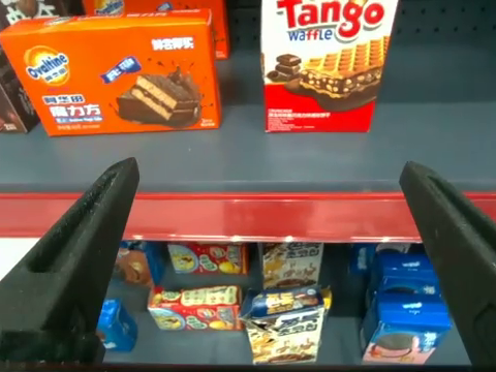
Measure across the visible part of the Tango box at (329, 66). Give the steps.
True size ≈ 10.0 cm
Edge pixels: (261, 66), (383, 66)
Size in the image = 383 - 261 = 122 px
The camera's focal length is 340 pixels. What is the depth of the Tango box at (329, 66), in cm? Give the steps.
Distance = focal length × true size / size in the image = 340 × 10.0 / 122 = 27.9 cm
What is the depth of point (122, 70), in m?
0.293
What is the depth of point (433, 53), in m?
0.445
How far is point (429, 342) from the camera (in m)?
0.483
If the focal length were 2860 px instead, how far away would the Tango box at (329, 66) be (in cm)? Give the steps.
Distance = focal length × true size / size in the image = 2860 × 10.0 / 122 = 234.4 cm
